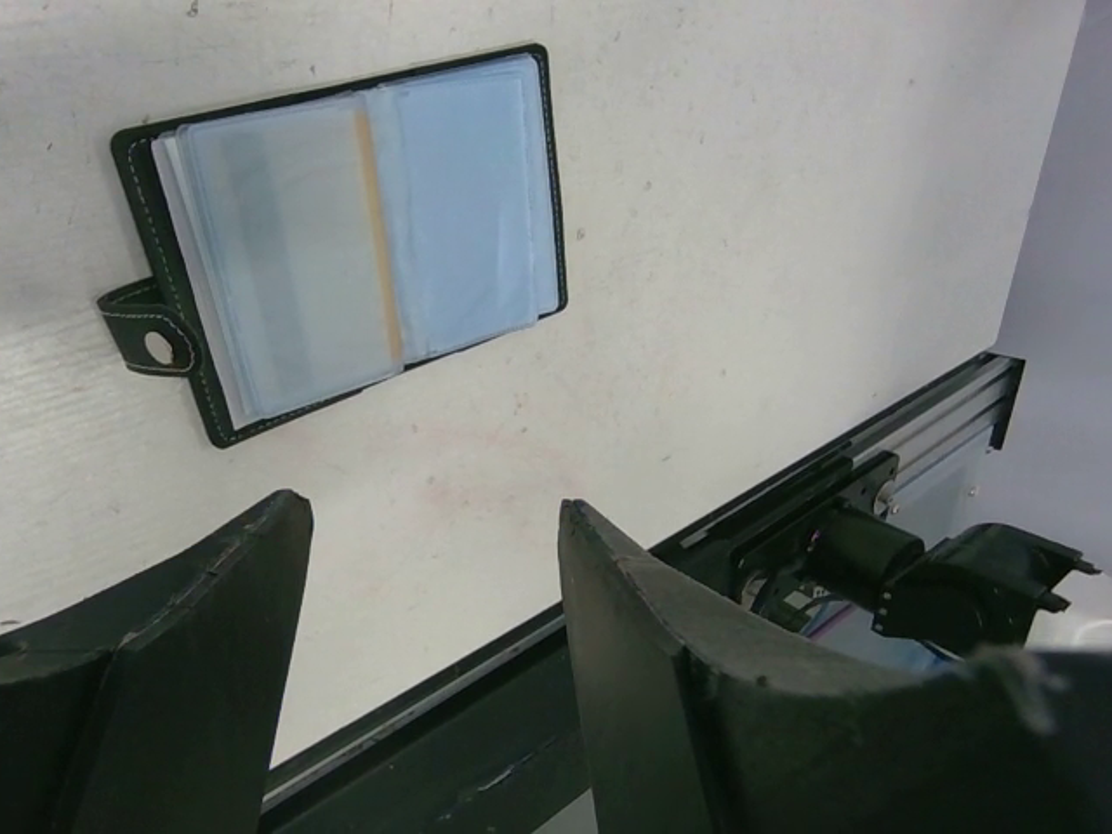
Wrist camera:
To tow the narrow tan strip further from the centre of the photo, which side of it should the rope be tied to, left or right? Left
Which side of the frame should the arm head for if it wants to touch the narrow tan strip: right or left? Left
